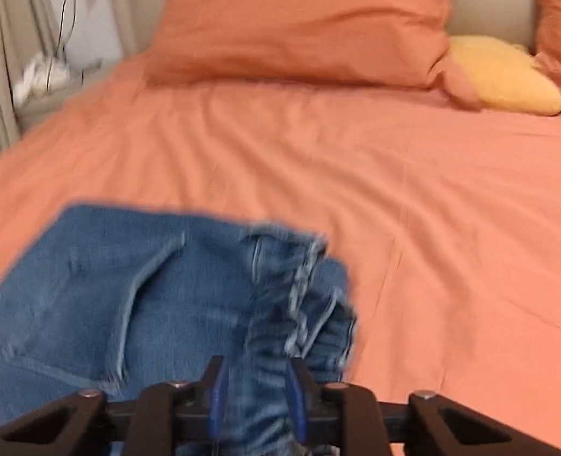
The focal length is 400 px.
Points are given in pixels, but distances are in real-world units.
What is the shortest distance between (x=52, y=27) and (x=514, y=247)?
1.609m

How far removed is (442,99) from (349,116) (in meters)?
0.159

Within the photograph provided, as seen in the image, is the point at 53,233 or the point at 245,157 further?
the point at 245,157

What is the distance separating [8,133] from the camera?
3.714ft

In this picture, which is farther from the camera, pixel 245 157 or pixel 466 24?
pixel 466 24

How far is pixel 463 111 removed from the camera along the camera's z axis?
1.834 feet

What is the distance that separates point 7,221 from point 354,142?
0.481 m

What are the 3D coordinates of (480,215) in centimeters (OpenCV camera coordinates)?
(20.1, -1.6, 37.2)

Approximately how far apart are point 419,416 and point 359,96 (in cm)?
62.0

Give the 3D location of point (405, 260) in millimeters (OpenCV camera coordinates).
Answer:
(109, 27, 339)

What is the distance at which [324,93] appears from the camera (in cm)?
64.9

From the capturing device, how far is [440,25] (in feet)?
1.832

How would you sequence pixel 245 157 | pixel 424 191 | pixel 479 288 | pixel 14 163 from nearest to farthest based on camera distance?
pixel 479 288 → pixel 424 191 → pixel 245 157 → pixel 14 163

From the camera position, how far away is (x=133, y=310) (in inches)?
9.75

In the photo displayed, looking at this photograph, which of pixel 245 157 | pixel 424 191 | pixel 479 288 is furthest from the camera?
pixel 245 157

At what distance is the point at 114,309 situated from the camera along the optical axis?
0.810 feet

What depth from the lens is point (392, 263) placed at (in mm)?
339

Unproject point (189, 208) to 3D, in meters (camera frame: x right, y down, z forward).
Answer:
(-0.100, -0.022, 0.437)

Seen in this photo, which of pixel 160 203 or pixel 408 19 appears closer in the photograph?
pixel 160 203

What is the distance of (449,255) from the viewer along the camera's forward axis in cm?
33.4

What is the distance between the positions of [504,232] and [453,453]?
34.5 centimetres

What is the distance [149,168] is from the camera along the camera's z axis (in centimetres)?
51.8

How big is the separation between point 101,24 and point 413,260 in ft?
4.406
